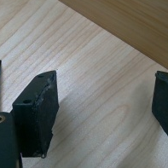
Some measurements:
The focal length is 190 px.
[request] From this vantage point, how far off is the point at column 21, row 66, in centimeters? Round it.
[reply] 12 cm.
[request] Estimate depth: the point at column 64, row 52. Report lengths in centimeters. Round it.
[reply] 12 cm.
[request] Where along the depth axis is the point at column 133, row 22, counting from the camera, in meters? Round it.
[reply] 0.11 m.
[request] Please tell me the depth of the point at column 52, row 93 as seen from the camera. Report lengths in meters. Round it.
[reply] 0.09 m.
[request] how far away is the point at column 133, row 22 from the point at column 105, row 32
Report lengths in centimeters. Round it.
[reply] 3 cm.
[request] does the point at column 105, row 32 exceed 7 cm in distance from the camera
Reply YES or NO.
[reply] YES.
